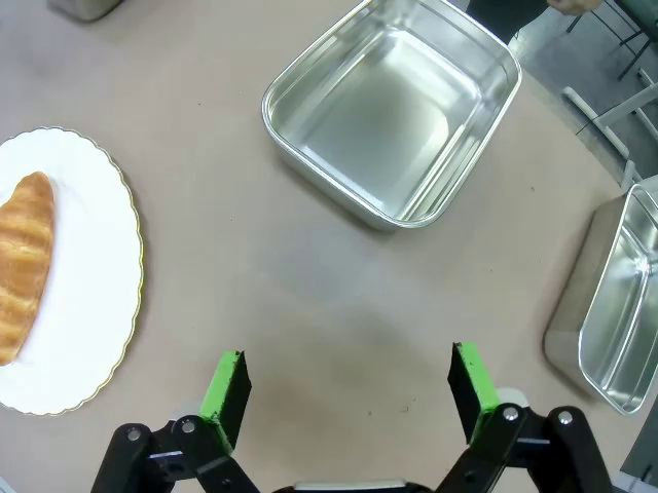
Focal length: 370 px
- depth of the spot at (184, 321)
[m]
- 0.236 metres
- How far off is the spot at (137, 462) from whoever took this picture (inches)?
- 3.0 inches
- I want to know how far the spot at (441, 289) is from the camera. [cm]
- 26.2 centimetres
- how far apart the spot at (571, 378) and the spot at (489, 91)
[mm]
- 250 millimetres
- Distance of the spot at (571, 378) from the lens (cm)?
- 25.6 centimetres
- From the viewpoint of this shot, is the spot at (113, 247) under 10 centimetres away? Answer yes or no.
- no
